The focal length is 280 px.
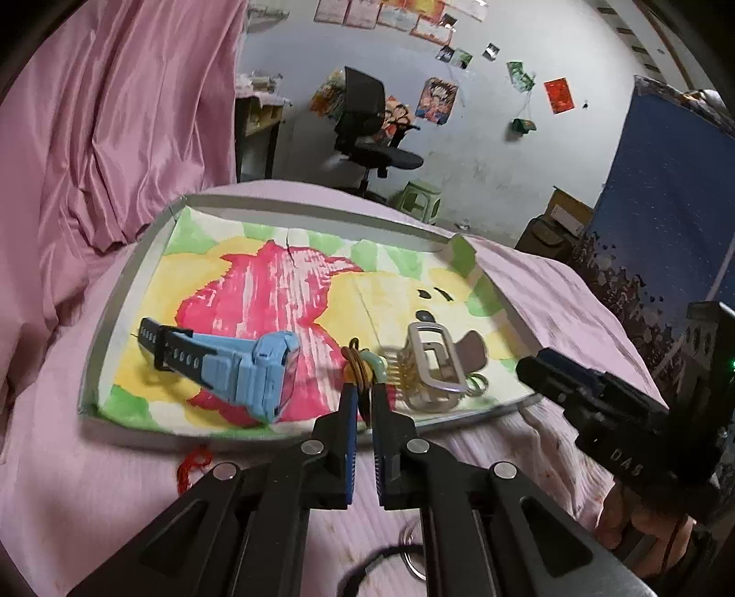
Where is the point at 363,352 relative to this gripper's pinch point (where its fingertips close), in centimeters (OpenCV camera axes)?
(0.0, -1.4, 4.9)

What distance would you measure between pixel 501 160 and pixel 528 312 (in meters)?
2.19

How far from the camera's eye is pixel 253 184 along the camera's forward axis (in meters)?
0.44

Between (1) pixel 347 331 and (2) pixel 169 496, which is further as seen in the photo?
(1) pixel 347 331

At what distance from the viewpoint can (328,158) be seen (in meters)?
1.75

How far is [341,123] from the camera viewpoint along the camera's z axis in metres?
1.28

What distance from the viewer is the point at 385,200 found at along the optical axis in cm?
195.8

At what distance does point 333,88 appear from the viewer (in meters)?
1.40

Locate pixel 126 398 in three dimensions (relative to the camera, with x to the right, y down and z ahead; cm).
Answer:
(-13.0, 4.3, 11.0)

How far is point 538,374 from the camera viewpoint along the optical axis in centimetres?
15.3

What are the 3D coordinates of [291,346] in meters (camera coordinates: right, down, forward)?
(-0.033, 0.012, 0.127)

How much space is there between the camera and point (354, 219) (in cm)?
32.0

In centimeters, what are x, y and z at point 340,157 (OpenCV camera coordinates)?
(-16.2, -114.6, 176.3)

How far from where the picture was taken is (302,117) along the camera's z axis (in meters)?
1.51

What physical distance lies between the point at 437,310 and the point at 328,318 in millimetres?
117

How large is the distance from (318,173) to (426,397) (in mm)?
2013

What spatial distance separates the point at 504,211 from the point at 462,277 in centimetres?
237.0

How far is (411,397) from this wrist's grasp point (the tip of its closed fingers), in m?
0.06

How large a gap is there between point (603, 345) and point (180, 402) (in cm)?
57.0

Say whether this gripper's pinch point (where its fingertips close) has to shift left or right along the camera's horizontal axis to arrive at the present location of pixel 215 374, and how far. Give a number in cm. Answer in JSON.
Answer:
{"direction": "left", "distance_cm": 6.4}

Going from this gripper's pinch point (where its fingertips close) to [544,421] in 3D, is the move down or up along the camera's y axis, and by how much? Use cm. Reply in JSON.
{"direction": "down", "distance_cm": 5.4}

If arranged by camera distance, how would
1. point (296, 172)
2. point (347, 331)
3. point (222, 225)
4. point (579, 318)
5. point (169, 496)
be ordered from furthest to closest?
point (296, 172) → point (579, 318) → point (222, 225) → point (347, 331) → point (169, 496)

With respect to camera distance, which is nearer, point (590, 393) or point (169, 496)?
point (169, 496)

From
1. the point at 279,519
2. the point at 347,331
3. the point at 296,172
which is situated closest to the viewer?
the point at 279,519

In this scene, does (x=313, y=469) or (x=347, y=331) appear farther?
(x=347, y=331)

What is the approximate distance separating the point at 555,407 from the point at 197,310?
328 mm

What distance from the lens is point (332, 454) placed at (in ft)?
0.23
